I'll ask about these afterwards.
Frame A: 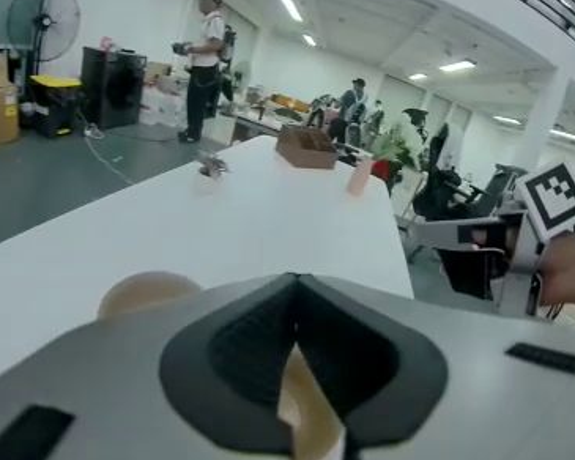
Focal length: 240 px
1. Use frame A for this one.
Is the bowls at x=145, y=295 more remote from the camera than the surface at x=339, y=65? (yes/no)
No.
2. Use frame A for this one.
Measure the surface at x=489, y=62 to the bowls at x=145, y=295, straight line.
4.91 metres.
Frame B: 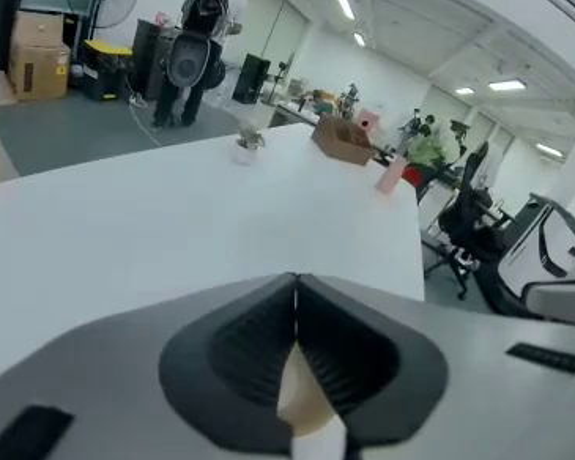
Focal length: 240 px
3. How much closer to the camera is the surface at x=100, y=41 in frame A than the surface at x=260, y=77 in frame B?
2.36 metres.
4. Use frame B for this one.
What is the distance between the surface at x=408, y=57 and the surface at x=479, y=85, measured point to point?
1.65 metres.
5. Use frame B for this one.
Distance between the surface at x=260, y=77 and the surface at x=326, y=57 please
1.91 metres.
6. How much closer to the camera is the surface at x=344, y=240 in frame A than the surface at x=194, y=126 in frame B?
1.77 metres.
